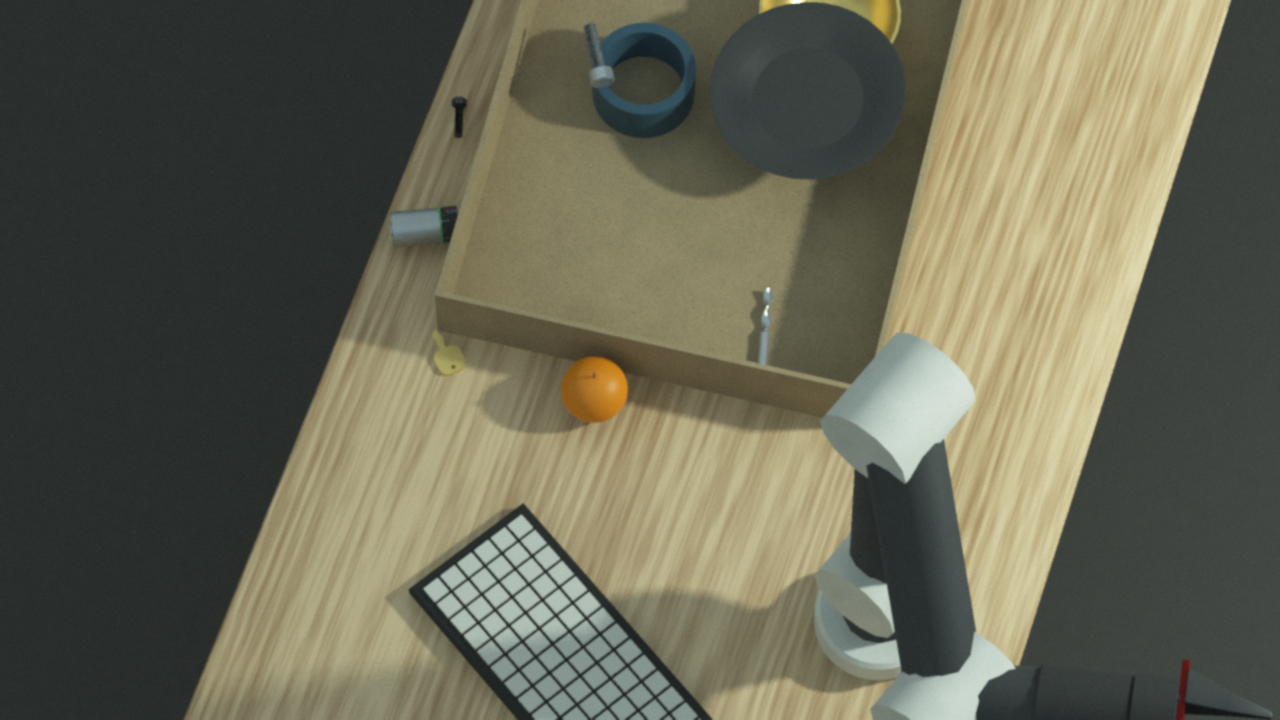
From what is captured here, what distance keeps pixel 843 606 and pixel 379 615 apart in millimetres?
421

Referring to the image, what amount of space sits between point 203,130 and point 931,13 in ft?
3.41

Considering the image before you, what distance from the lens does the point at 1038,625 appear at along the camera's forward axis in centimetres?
443.2

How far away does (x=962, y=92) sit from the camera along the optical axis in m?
3.93

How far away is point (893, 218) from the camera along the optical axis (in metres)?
3.87

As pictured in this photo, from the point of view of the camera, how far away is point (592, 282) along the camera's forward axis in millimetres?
3841

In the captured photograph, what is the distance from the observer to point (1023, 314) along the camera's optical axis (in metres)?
3.83

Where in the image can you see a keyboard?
[547, 631]

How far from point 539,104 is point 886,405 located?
2.514ft

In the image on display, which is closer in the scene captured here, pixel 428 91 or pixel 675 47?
pixel 675 47

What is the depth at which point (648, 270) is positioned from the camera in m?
3.85

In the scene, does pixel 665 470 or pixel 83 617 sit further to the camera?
pixel 83 617

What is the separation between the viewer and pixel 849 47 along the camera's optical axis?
12.716 feet

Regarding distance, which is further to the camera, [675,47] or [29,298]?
[29,298]

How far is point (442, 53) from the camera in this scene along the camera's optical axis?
470.7 cm

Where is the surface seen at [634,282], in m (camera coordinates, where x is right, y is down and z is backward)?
(-0.005, -0.071, -3.842)

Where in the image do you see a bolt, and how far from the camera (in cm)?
(459, 108), 390.6 cm

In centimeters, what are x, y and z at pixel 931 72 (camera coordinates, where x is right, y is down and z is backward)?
(27.3, -26.9, -393.4)

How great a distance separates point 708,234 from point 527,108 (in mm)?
212
